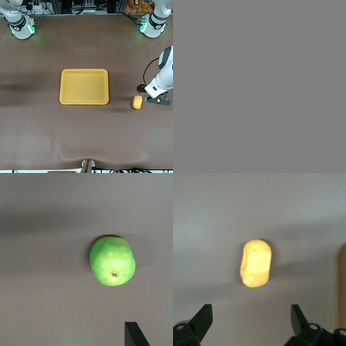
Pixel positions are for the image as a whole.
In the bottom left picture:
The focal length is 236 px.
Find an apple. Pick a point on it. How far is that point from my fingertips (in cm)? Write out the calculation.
Where the fingertips would meet: at (55, 326), depth ~ 16.4 cm
Apple: at (112, 260), depth ~ 37.6 cm
Ahead = object depth - fingertip depth = 37.6 - 16.4 = 21.2 cm
Right of the fingertips ~ 7.7 cm
Down from the fingertips ~ -2.9 cm
Total distance = sqrt(ahead**2 + right**2 + down**2) = sqrt(21.2**2 + 7.7**2 + (-2.9)**2) = 22.7 cm
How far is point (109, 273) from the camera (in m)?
0.38
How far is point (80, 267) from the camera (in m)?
0.46
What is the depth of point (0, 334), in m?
0.55
